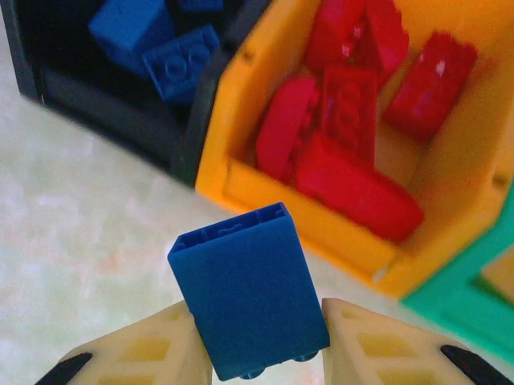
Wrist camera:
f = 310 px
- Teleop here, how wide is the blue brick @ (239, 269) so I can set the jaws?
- 3.1 centimeters
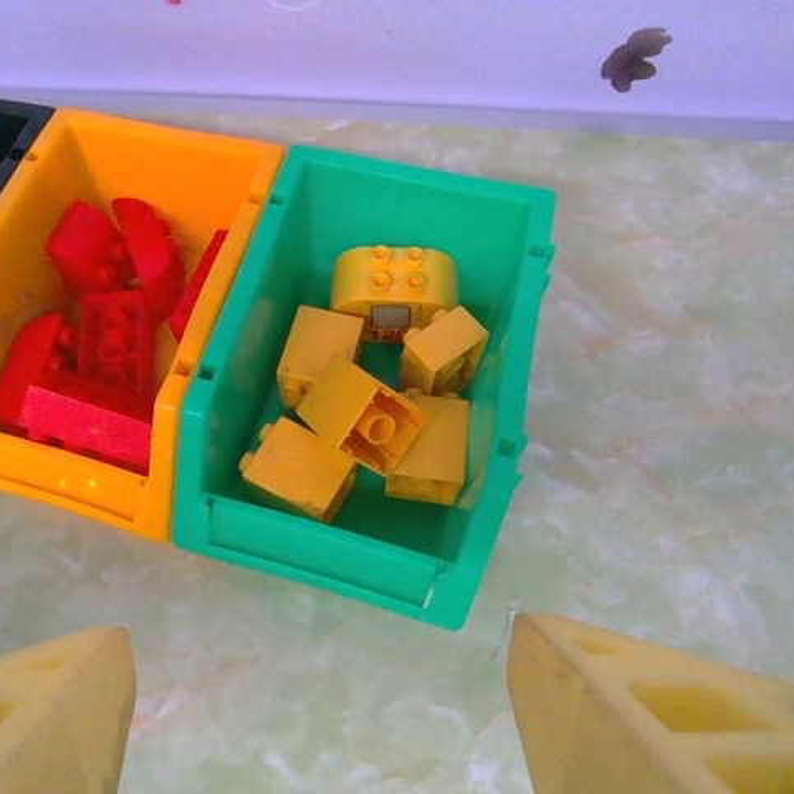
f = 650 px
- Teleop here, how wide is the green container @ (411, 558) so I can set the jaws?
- 12.0 centimeters
